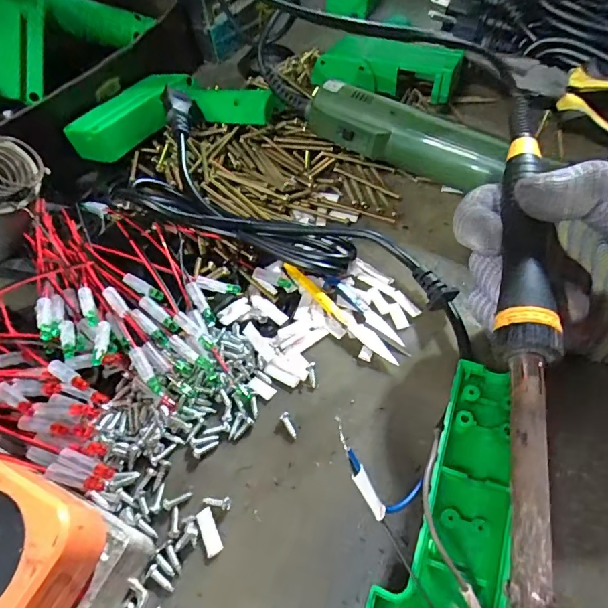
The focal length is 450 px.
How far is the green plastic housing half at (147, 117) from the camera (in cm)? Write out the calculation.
Endpoints: (68, 141), (269, 91)
True size ≈ 16.8 cm
Apparent size = √((269 − 68)² + (141 − 91)²) = 207 px
Distance = focal length × true size / apparent size = 450 × 16.8 / 207 = 36.5 cm
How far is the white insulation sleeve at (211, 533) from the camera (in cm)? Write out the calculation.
Endpoints: (202, 509), (216, 556)
True size ≈ 2.3 cm
Apparent size = √((216 − 202)² + (556 − 509)²) = 49 px
Distance = focal length × true size / apparent size = 450 × 2.3 / 49 = 21.1 cm
